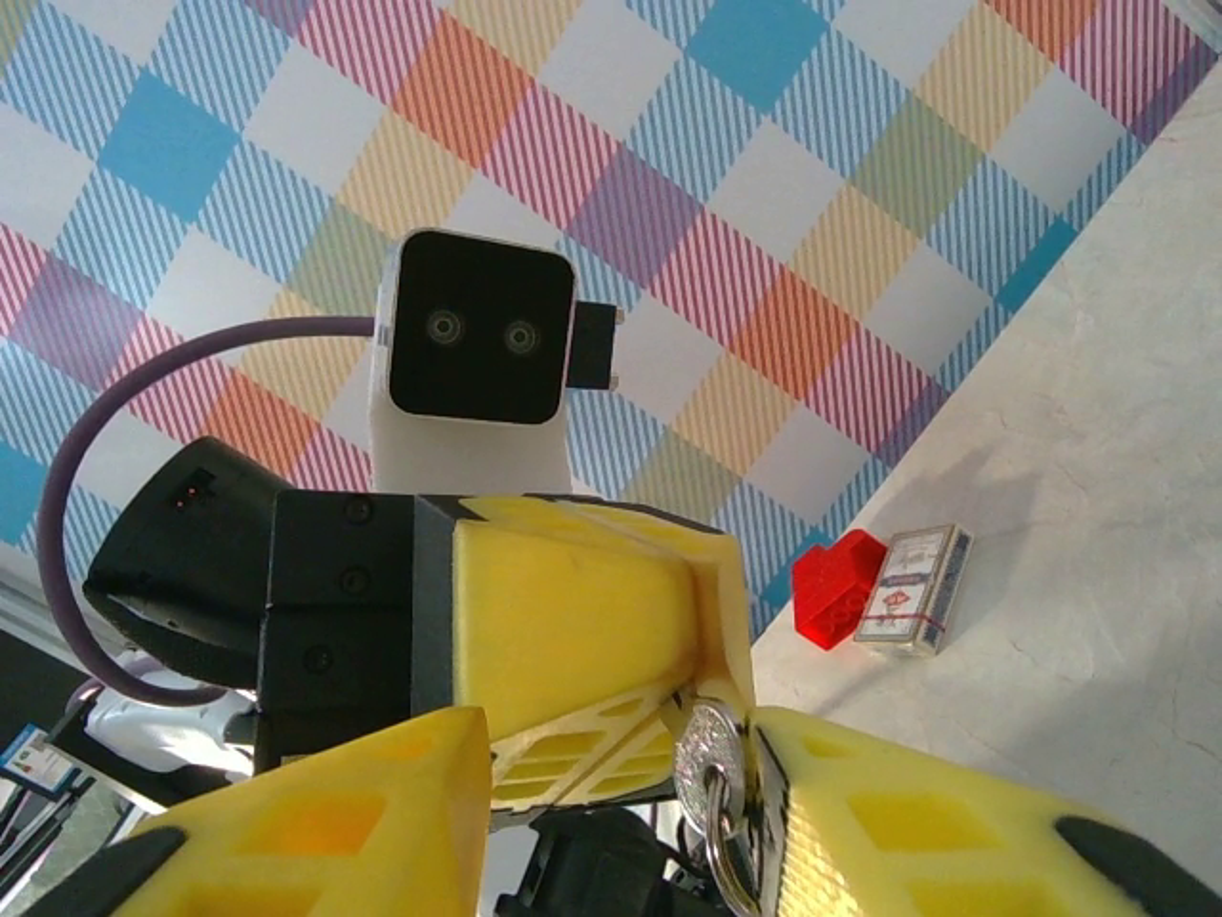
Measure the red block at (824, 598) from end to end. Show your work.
True span ~ 8.5 cm
Edge pixels: (809, 638), (851, 532)
Span in the image = sqrt((851 - 809)**2 + (638 - 532)**2) = 114 px
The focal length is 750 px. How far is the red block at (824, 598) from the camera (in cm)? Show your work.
Distance from the camera = focal length * true span / span in the image = 750 * 8.5 / 114 = 55.9 cm
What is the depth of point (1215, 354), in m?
0.405
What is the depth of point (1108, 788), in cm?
32.1
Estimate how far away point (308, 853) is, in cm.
6.4
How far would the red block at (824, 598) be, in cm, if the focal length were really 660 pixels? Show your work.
Distance from the camera = focal length * true span / span in the image = 660 * 8.5 / 114 = 49.2 cm
